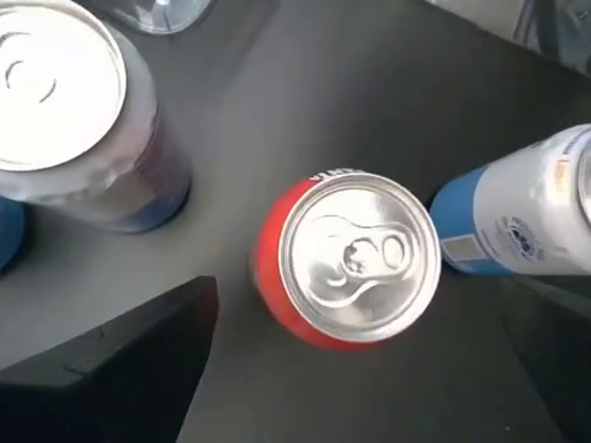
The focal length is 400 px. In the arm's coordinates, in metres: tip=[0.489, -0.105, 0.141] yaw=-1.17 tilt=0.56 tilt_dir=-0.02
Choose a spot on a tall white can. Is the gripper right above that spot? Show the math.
Tall white can: pixel (43, 118)
Going straight down, the gripper lands at: (350, 294)
Gap right in the picture: about -0.087 m
Gap up in the picture: about 0.048 m
Picture right, in the arm's axes = (cos(yaw), sin(yaw)) = (cos(-1.17), sin(-1.17)) = (0.390, -0.921)
Picture up, in the arm's axes = (-sin(yaw), cos(yaw)) = (0.921, 0.390)
Move = gap right * picture right + gap up * picture up = -0.087 * (0.390, -0.921) + 0.048 * (0.921, 0.390) = (0.010, 0.099) m
Goal = tip + move = (0.489, -0.105) + (0.010, 0.099) = (0.499, -0.006) m
Distance to move = sqrt(0.010^2 + 0.099^2) = 0.100 m
Lined up (within 0.02 m)? 0.100 >= 0.02, so no
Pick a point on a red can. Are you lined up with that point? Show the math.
Red can: pixel (347, 256)
Going straight down, the gripper lands at: (350, 294)
Gap right in the picture: about -0.002 m
Gap up in the picture: about 0.012 m
Picture right, in the arm's axes = (cos(yaw), sin(yaw)) = (cos(-1.17), sin(-1.17)) = (0.390, -0.921)
Picture up, in the arm's axes = (-sin(yaw), cos(yaw)) = (0.921, 0.390)
Move = gap right * picture right + gap up * picture up = -0.002 * (0.390, -0.921) + 0.012 * (0.921, 0.390) = (0.010, 0.007) m
Goal = tip + move = (0.489, -0.105) + (0.010, 0.007) = (0.499, -0.098) m
Distance to move = sqrt(0.010^2 + 0.007^2) = 0.012 m
Lined up (within 0.02 m)? 0.012 < 0.02, so yes
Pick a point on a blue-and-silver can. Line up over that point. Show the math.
Blue-and-silver can: pixel (576, 208)
Going straight down, the gripper lands at: (350, 294)
Gap right in the picture: about 0.091 m
Gap up in the picture: about 0.032 m
Picture right, in the arm's axes = (cos(yaw), sin(yaw)) = (cos(-1.17), sin(-1.17)) = (0.390, -0.921)
Picture up, in the arm's axes = (-sin(yaw), cos(yaw)) = (0.921, 0.390)
Move = gap right * picture right + gap up * picture up = 0.091 * (0.390, -0.921) + 0.032 * (0.921, 0.390) = (0.065, -0.071) m
Goal = tip + move = (0.489, -0.105) + (0.065, -0.071) = (0.554, -0.176) m
Distance to move = sqrt(0.065^2 + (-0.071)^2) = 0.096 m
Lined up already (within 0.02 m)? 0.096 >= 0.02, so no
